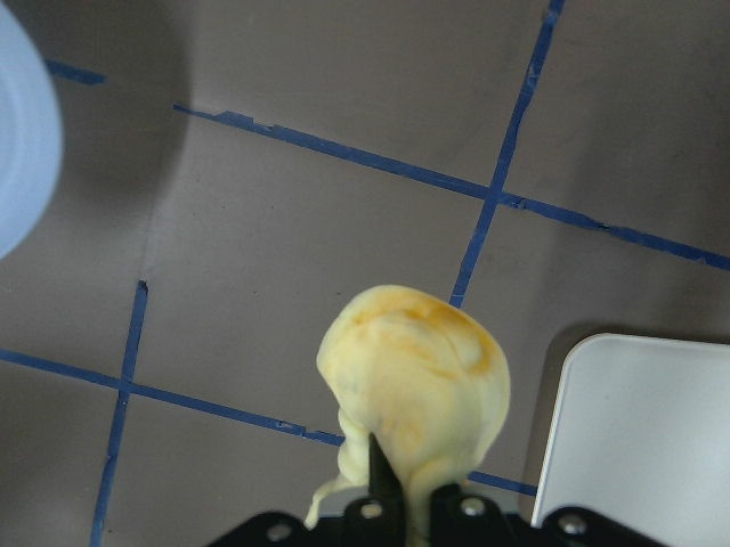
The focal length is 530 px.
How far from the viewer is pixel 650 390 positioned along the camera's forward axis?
43.7 centimetres

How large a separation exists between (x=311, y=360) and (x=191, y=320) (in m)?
0.104

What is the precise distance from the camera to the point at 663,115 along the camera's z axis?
391 mm

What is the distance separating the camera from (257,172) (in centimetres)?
40.4

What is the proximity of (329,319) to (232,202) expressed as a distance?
0.120 m

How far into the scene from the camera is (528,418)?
17.76 inches

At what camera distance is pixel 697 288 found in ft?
1.384

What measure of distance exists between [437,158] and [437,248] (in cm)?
6.9

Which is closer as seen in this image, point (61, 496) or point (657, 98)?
point (657, 98)

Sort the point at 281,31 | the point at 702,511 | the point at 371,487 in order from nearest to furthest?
1. the point at 371,487
2. the point at 281,31
3. the point at 702,511

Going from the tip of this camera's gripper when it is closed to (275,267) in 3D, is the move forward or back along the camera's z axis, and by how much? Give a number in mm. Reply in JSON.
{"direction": "forward", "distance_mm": 262}

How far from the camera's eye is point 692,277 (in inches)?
16.53

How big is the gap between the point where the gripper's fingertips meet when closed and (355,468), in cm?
1.8

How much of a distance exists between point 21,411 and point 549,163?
1.589 feet

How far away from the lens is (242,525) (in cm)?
10.8

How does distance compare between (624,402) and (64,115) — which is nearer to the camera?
(64,115)

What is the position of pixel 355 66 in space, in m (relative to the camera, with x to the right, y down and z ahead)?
(-0.009, -0.150, 0.385)

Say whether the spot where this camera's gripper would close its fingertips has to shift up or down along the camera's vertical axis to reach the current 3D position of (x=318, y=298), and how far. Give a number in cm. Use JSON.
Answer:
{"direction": "up", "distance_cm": 3.8}

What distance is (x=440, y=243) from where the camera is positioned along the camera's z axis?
416 mm

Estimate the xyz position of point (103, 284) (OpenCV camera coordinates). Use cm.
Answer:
(-21.3, 0.9, 42.7)

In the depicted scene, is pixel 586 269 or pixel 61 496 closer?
pixel 586 269

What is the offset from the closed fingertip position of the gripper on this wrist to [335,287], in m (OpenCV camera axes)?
(-0.037, -0.046, 0.265)

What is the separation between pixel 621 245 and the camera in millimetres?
414

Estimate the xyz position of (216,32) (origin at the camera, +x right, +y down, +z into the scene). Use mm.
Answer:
(-108, -173, 380)

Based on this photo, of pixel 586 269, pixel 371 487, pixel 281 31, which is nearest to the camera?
pixel 371 487

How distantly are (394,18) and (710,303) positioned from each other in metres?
0.332

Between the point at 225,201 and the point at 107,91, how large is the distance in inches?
4.52
